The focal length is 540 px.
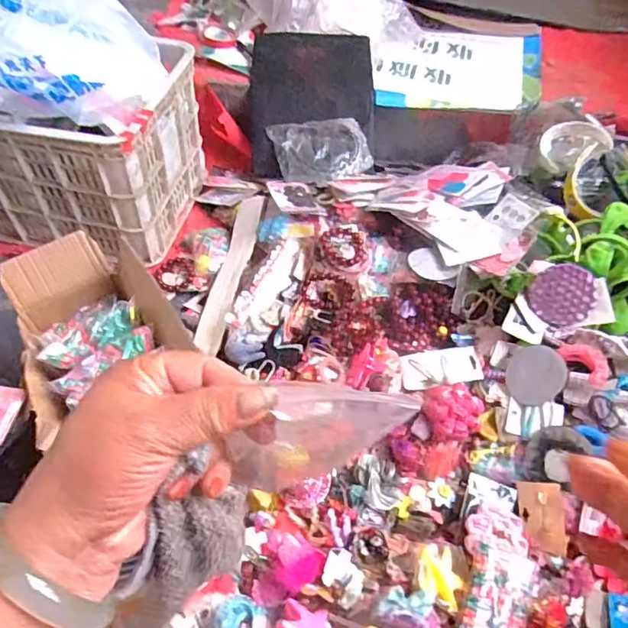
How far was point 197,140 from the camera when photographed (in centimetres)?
118.6

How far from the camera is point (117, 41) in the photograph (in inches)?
38.00

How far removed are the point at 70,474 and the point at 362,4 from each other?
55.18 inches

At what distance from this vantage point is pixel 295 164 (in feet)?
3.819

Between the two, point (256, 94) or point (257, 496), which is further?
point (256, 94)

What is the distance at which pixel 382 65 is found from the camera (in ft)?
4.278

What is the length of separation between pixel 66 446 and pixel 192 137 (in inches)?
40.85

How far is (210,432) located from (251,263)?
815 mm

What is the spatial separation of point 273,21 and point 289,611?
4.189 feet

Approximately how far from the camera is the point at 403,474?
2.718 ft

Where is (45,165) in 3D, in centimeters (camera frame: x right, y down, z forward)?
(-46.9, -26.0, 93.9)

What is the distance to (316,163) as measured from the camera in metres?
1.155

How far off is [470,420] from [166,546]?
0.645 m

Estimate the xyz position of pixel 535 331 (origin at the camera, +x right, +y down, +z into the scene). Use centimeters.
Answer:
(35.3, 2.9, 85.6)

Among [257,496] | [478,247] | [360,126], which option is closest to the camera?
[257,496]

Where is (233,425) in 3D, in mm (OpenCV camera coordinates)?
(-36, 50, 242)

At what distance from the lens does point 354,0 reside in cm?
132.3

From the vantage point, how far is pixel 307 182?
44.91 inches

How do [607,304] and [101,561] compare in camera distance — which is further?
[607,304]

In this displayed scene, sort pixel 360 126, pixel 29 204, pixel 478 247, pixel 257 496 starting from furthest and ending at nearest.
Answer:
pixel 360 126 → pixel 29 204 → pixel 478 247 → pixel 257 496

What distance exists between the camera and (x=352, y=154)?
1.150 m

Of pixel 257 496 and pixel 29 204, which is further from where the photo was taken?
pixel 29 204

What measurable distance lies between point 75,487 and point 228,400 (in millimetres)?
73
